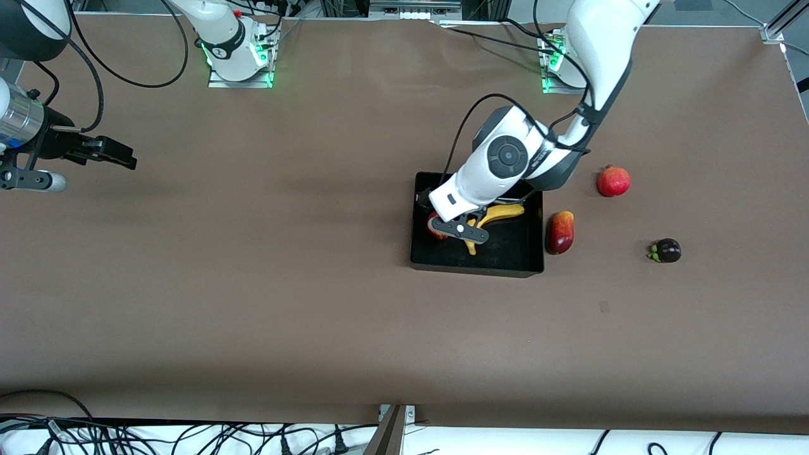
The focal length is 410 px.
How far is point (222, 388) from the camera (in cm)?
98.1
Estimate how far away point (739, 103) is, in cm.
124.4
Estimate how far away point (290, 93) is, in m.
1.257
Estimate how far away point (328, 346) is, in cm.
101.4
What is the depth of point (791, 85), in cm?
126.9
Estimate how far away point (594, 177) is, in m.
1.160
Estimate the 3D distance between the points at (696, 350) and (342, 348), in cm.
87.2
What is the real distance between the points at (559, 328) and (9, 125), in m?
1.093
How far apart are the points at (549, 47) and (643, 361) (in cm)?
93.5
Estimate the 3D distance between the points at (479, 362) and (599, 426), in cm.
30.6
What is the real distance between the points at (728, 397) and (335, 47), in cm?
142.6
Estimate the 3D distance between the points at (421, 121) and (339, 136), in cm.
24.6
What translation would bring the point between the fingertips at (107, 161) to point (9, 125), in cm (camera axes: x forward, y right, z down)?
-21.7, 3.1, -1.1
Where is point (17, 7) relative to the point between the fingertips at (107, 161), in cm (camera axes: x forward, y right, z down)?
-29.8, 11.7, -11.8
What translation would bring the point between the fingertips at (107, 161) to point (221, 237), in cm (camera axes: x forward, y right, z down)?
36.4, 4.3, 14.7
